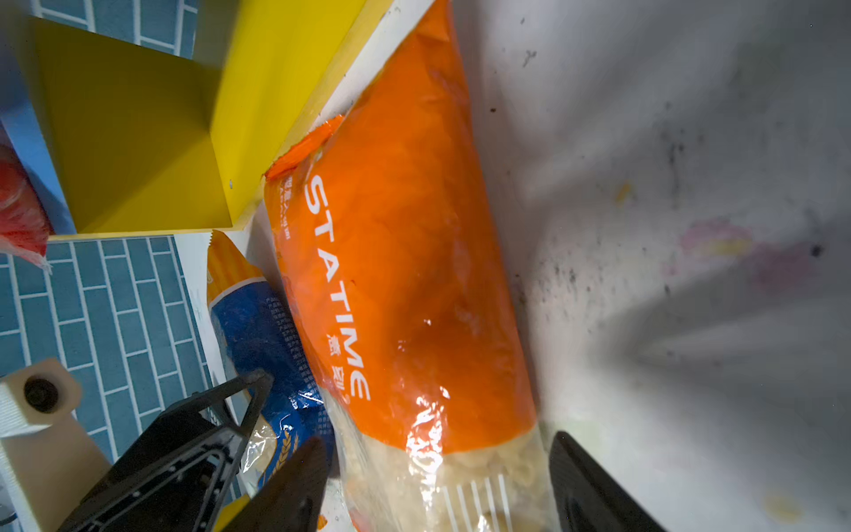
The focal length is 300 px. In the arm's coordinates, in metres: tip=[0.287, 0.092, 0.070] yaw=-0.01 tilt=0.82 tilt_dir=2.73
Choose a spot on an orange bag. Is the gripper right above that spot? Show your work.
Orange bag: at (391, 264)
Where the gripper would land: (452, 431)
Gap right in the picture: about -0.024 m
Gap up in the picture: about 0.052 m
Picture right, in the arm's axes = (cos(yaw), sin(yaw)) = (cos(-0.01), sin(-0.01)) = (1.000, -0.010)
Picture up, in the arm's axes = (-sin(yaw), cos(yaw)) = (0.010, 1.000)
Move = gap right * picture right + gap up * picture up = -0.024 * (1.000, -0.010) + 0.052 * (0.010, 1.000) = (-0.023, 0.052) m
New position = tip + move = (0.287, 0.092) + (-0.023, 0.052) = (0.264, 0.144) m
Distance to move = sqrt((-0.023)^2 + 0.052^2) = 0.057 m
Lined up (within 0.02 m)? 0.057 >= 0.02, so no
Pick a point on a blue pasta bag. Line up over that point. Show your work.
Blue pasta bag: at (252, 318)
Where the gripper would land: (452, 431)
Gap right in the picture: about -0.237 m
Gap up in the picture: about -0.014 m (measured parallel to the ground, though from here the point appears above the landing spot)
Picture right, in the arm's axes = (cos(yaw), sin(yaw)) = (cos(-0.01), sin(-0.01)) = (1.000, -0.010)
Picture up, in the arm's axes = (-sin(yaw), cos(yaw)) = (0.010, 1.000)
Move = gap right * picture right + gap up * picture up = -0.237 * (1.000, -0.010) + (-0.014) * (0.010, 1.000) = (-0.237, -0.012) m
New position = tip + move = (0.287, 0.092) + (-0.237, -0.012) = (0.050, 0.080) m
Distance to move = sqrt((-0.237)^2 + (-0.012)^2) = 0.237 m
Lined up already (within 0.02 m)? 0.237 >= 0.02, so no
